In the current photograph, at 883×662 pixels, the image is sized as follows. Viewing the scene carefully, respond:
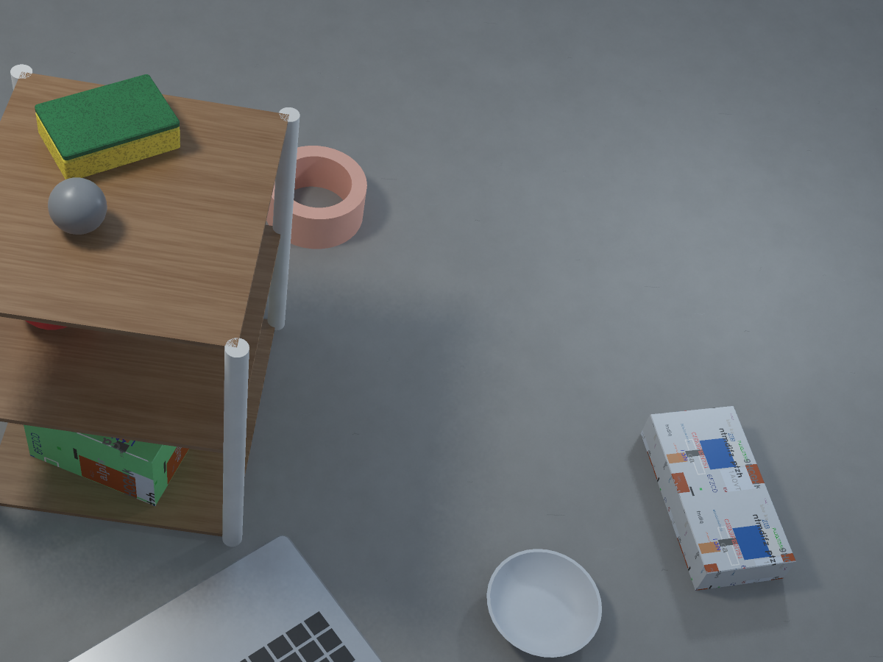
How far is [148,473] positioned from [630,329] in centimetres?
54.2

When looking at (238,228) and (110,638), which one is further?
(110,638)

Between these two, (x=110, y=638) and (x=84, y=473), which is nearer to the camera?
(x=110, y=638)

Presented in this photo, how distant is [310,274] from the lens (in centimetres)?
135.8

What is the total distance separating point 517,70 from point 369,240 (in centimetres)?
35.4

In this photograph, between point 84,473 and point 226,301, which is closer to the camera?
point 226,301

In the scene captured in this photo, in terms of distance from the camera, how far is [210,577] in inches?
44.15

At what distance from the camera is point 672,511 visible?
4.034 feet

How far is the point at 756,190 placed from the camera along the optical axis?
1533 millimetres

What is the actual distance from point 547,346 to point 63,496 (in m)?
0.508

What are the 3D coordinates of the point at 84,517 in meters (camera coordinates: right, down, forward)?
(-0.322, 0.168, 1.151)

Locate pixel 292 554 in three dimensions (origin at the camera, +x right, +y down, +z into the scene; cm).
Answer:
(-13.3, 20.1, 114.5)

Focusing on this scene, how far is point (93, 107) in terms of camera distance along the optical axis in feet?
3.325

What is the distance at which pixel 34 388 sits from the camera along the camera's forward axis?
1052mm

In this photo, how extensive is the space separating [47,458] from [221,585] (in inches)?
8.06

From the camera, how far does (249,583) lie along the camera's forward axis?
3.682ft

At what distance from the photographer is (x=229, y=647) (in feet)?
3.558
